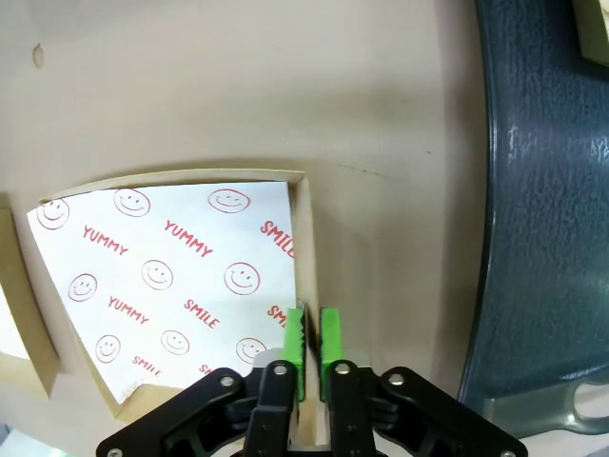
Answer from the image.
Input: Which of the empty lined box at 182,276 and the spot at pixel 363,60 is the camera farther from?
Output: The empty lined box at 182,276
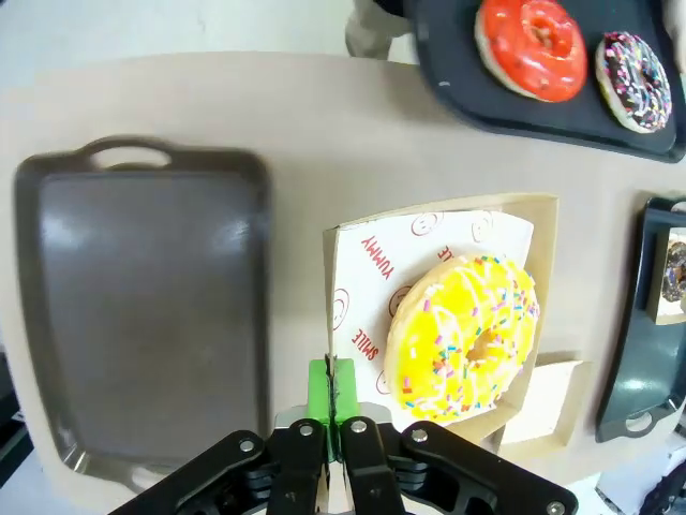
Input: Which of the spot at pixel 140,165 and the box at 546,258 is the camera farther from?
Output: The spot at pixel 140,165
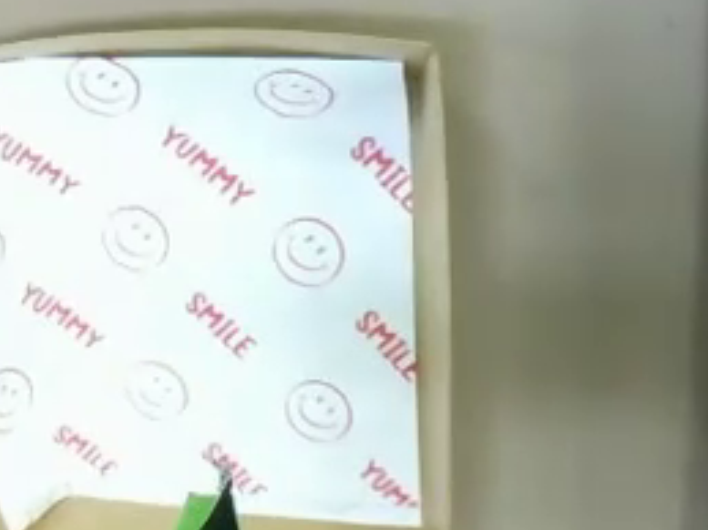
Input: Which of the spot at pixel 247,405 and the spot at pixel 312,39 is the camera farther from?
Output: The spot at pixel 247,405
